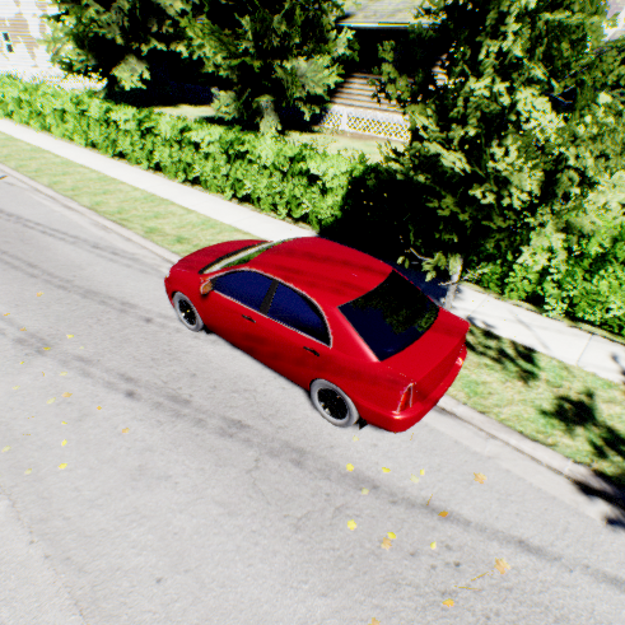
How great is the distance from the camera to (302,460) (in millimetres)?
4760

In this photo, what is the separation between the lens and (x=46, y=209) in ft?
36.5

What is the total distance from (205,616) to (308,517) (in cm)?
128

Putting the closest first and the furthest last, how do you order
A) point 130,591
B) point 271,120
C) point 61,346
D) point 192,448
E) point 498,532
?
point 130,591
point 498,532
point 192,448
point 61,346
point 271,120

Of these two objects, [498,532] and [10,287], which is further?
[10,287]

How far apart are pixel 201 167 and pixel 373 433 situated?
9891 mm

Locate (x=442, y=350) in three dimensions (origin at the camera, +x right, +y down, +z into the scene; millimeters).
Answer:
(1502, 456, 4763)

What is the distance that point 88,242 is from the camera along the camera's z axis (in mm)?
9478

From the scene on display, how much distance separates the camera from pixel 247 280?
5507 millimetres

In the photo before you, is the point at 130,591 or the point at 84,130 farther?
the point at 84,130

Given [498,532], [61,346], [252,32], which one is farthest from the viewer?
[252,32]

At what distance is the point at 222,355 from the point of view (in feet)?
20.6

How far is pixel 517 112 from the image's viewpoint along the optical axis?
15.9ft

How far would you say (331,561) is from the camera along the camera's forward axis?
3.82 m

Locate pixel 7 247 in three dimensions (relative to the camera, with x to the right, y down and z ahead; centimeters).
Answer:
(-691, -145, 907)

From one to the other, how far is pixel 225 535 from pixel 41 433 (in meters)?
2.75

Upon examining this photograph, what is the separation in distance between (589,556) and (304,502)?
2863 mm

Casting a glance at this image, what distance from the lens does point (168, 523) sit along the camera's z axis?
13.2 feet

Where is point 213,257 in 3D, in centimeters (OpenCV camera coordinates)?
(-163, -88, 667)

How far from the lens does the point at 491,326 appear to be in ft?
23.3

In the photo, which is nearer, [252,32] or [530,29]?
[530,29]

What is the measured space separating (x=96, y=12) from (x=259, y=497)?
1020 inches

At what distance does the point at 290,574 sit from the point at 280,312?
2877mm
